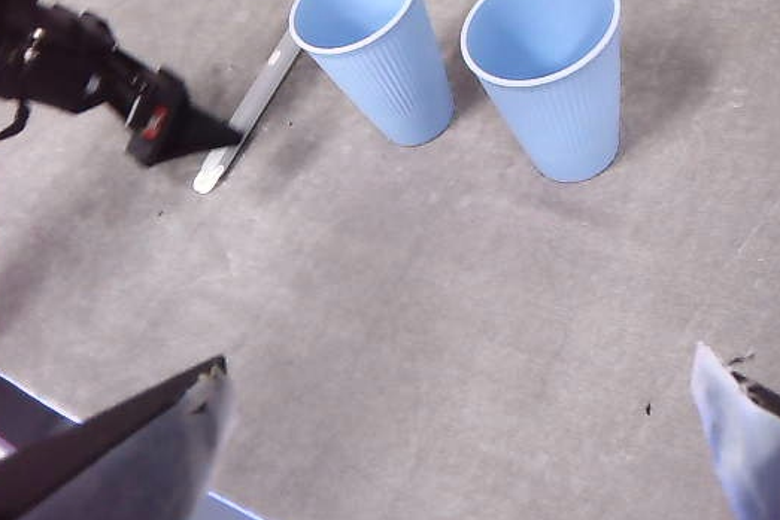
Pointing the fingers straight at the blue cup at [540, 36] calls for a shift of 0.04 metres to the right and 0.04 metres up.
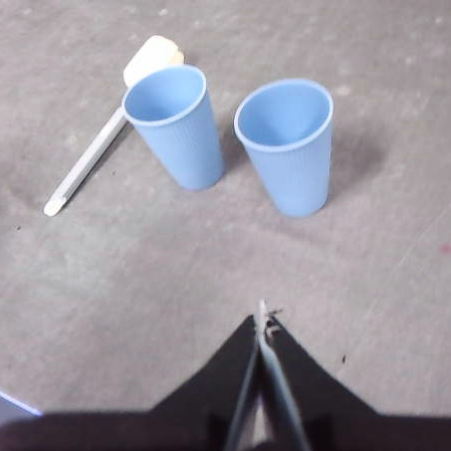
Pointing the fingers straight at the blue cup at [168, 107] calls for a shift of 0.09 metres to the left and 0.03 metres up.
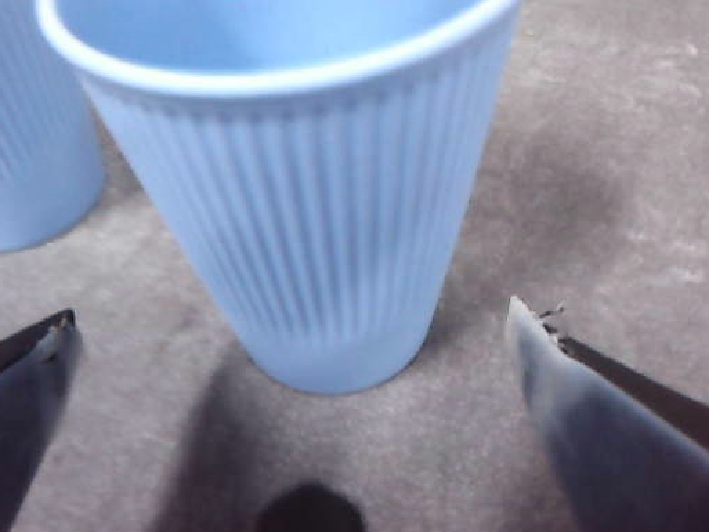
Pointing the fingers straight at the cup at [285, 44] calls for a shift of 0.00 metres to the left and 0.05 metres up.
